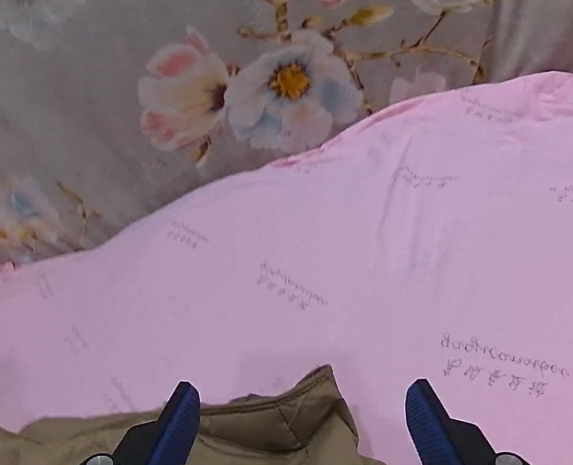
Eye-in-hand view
Query: Can you tell how far point (393,40) is from the camera? No need to be exact.
Result: 54 centimetres.
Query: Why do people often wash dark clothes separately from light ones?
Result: Dye from dark clothes can run and stain the lighter ones.
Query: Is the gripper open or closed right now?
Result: It is open
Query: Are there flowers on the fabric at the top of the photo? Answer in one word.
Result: Yes
Query: Camera-to-point (516,179) range? No need to be exact.
Result: 39 centimetres.
Query: the depth at the spot @ (152,16)? No need to be exact.
Result: 49 centimetres.
Query: Camera distance of point (438,306)? No need to be exact.
Result: 28 centimetres.
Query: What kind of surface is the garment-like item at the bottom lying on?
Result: Pink printed fabric
